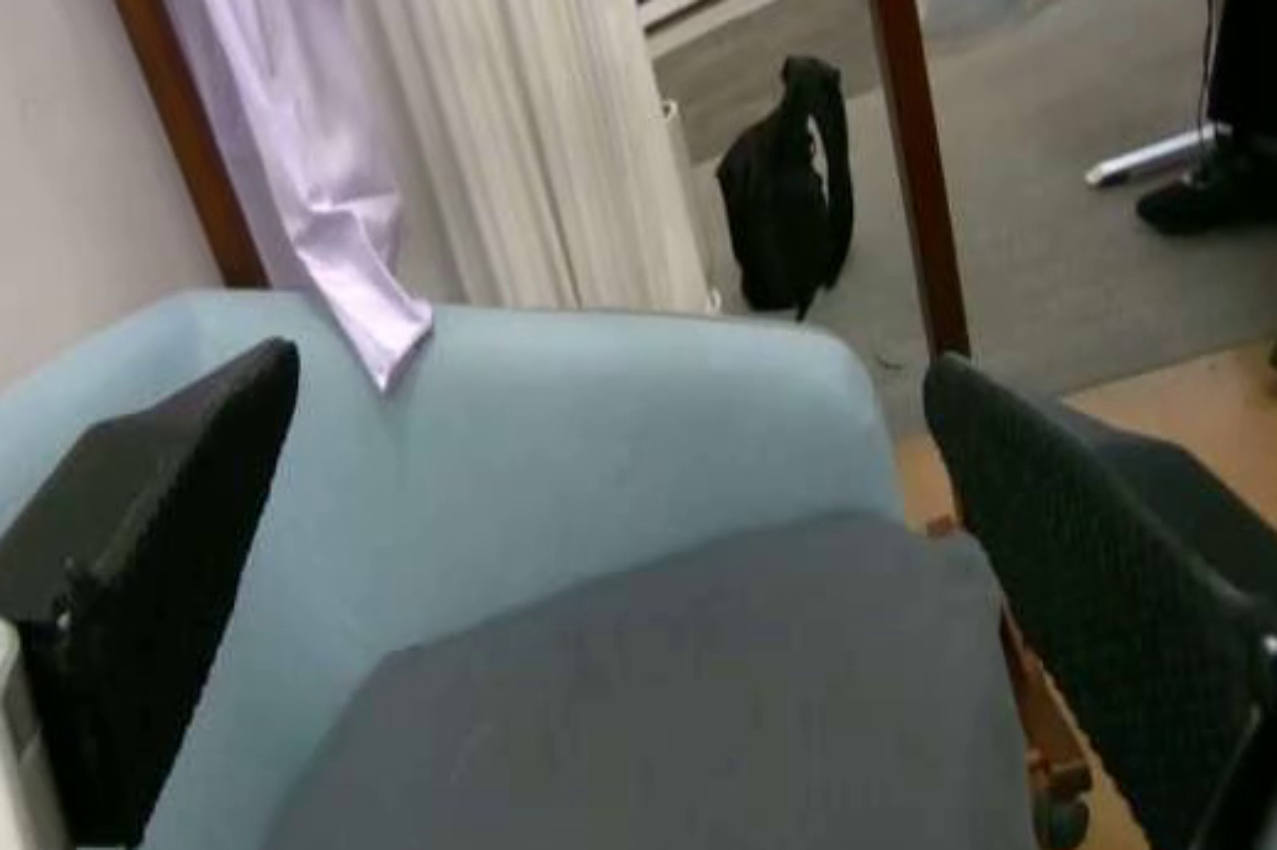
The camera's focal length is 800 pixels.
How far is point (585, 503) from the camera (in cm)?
71.8
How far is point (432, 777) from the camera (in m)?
0.68
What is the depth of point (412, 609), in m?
0.83
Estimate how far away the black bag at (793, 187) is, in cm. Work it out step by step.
Real span ≈ 29.3 cm
Endpoints: (724, 194), (849, 183)
Span in pixels = √((849 - 724)² + (194 - 183)²) = 125 px
Distance = focal length × real span / span in pixels = 800 × 29.3 / 125 = 187.5 cm
